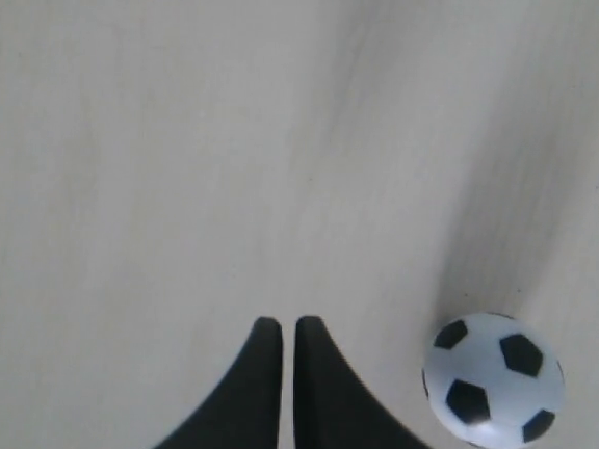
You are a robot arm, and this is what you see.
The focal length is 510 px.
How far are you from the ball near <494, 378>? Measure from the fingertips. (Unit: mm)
It measures 50 mm.
